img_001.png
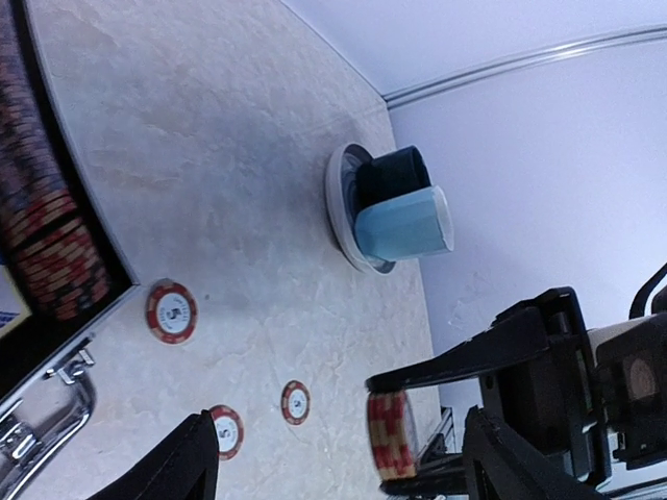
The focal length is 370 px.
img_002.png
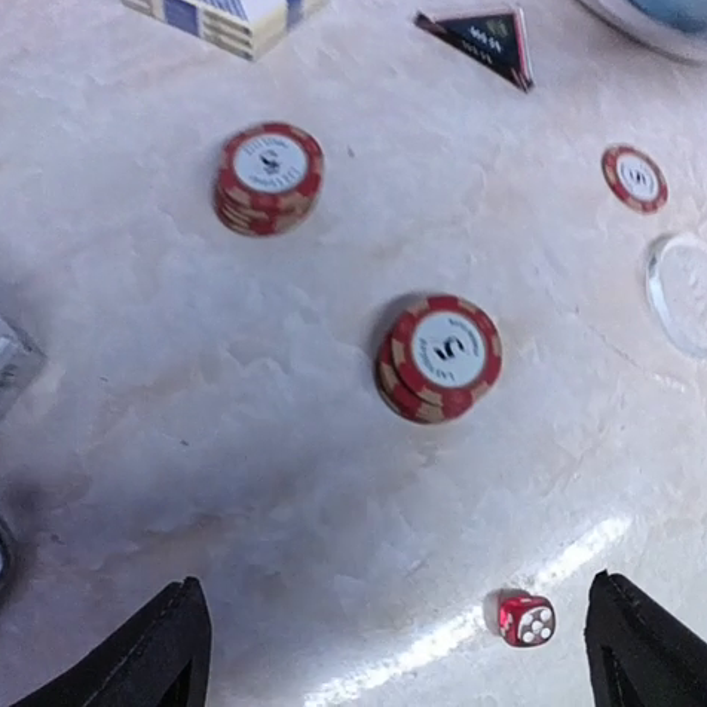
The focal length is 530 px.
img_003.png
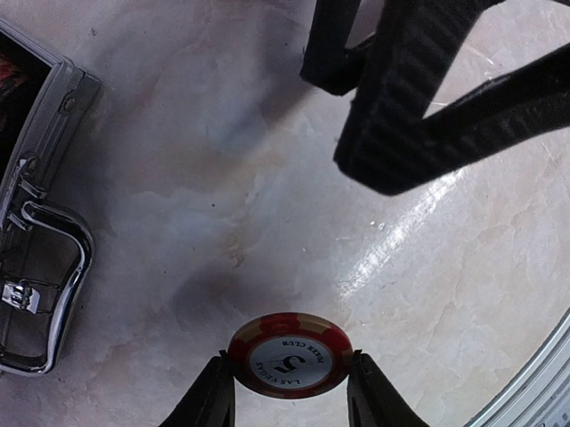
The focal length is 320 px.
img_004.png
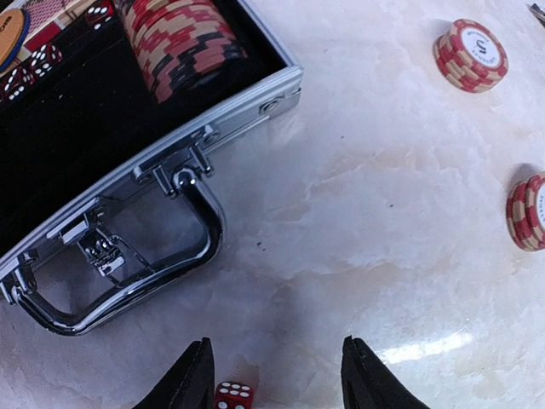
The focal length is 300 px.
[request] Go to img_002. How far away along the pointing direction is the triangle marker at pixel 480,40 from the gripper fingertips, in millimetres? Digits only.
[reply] 218
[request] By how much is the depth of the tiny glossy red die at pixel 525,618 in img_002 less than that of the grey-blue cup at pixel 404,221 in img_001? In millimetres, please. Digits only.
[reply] 259
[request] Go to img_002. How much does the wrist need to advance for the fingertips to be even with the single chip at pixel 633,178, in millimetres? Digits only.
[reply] 188
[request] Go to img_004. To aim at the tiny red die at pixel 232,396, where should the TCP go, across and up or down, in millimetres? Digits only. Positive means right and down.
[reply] [-18, +32]
